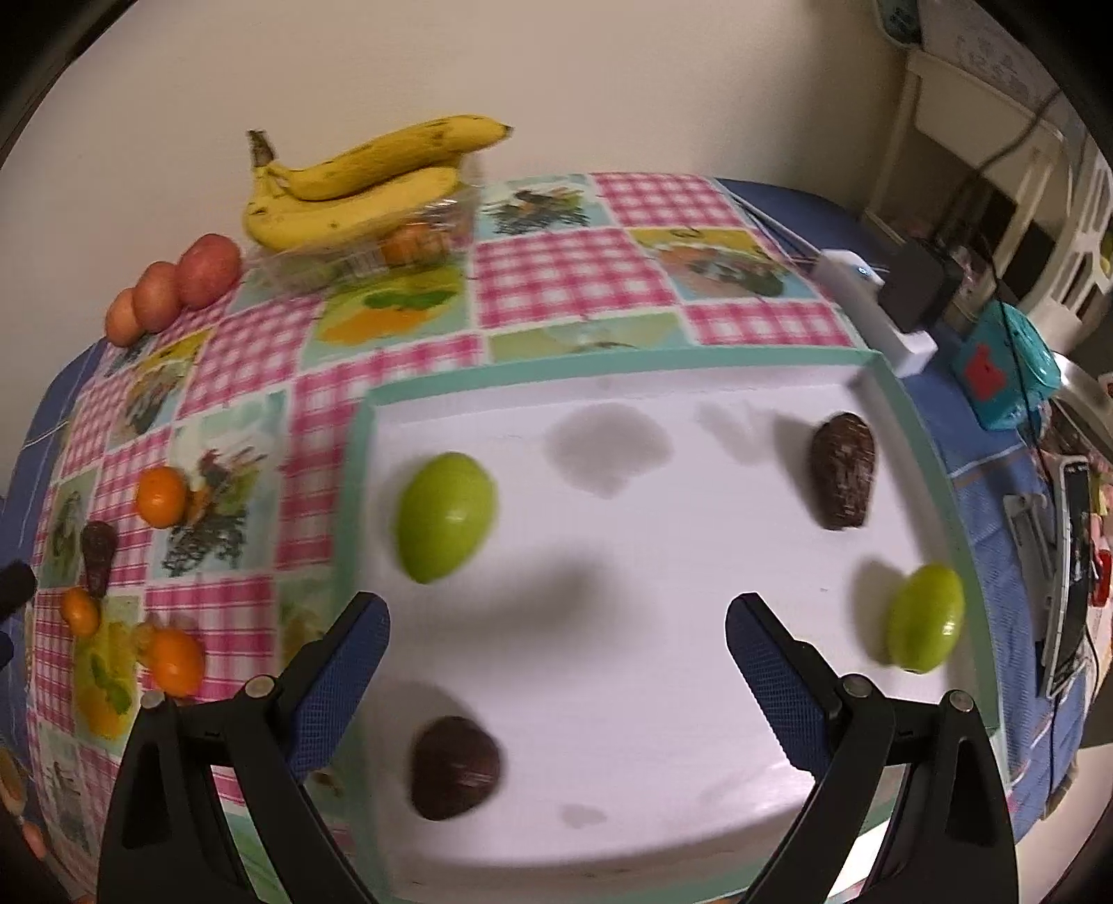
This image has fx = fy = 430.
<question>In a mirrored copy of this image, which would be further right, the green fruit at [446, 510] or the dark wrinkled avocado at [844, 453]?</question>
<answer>The green fruit.</answer>
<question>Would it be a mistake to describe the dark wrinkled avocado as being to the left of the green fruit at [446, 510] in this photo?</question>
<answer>Yes.</answer>
